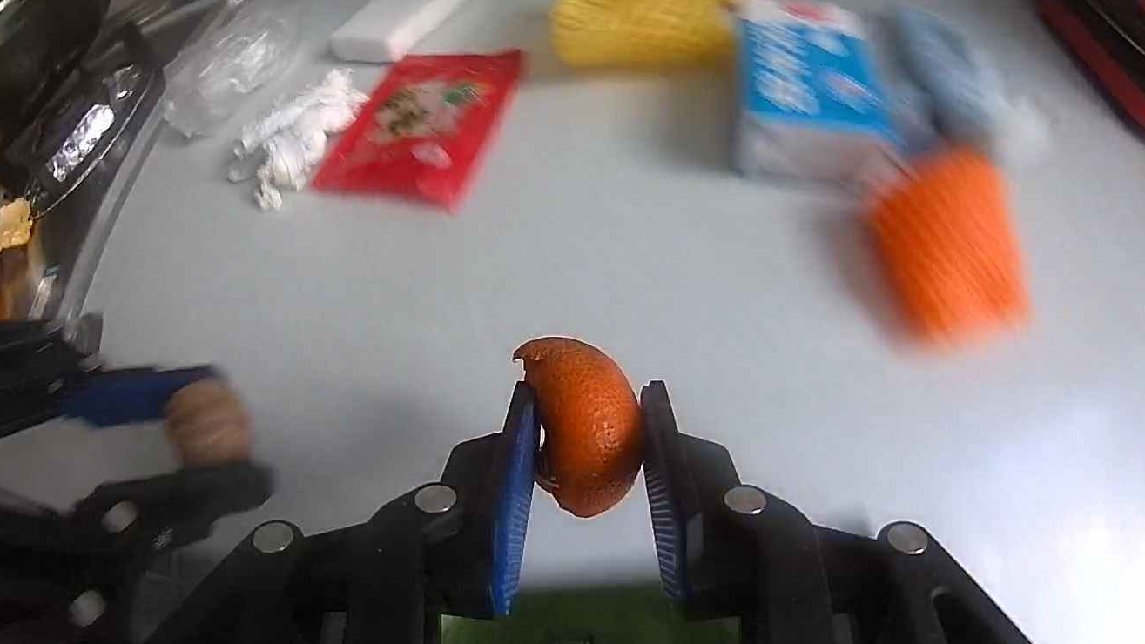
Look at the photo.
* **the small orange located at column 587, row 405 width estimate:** 20 mm
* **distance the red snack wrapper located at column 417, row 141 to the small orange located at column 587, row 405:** 194 mm
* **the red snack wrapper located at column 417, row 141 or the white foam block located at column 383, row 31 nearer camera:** the red snack wrapper
